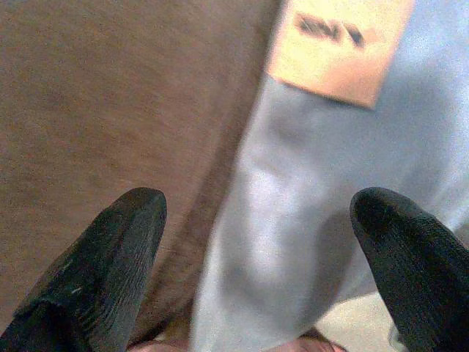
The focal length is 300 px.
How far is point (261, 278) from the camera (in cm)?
13.1
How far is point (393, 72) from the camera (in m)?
0.108
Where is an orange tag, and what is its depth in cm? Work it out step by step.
Pixel: (341, 48)
Opposite edges: (282, 19), (391, 55)
Size in the image = √((391 - 282)² + (55 - 19)²) = 115 px
True size ≈ 4.3 cm
Distance from the camera = focal length × true size / size in the image = 300 × 4.3 / 115 = 11.2 cm
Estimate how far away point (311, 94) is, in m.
0.118
